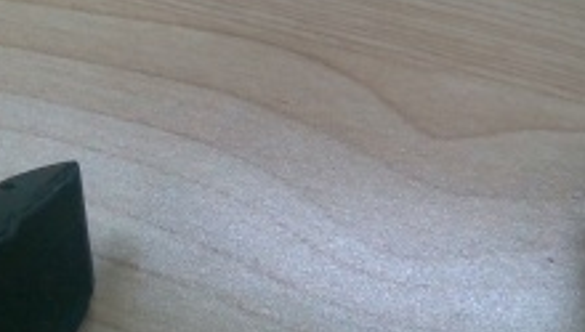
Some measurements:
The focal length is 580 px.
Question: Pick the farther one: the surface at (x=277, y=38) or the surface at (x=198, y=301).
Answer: the surface at (x=277, y=38)

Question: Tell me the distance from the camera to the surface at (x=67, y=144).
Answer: 11.0 centimeters

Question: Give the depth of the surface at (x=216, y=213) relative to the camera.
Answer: 10.3 centimeters

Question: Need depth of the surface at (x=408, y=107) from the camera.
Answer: 11.1 centimeters

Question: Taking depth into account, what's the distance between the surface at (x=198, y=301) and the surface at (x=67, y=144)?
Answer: 4.0 centimeters

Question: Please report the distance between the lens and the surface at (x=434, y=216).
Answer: 10.1 centimeters

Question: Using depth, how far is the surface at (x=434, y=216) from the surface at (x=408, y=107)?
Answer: 2.3 centimeters

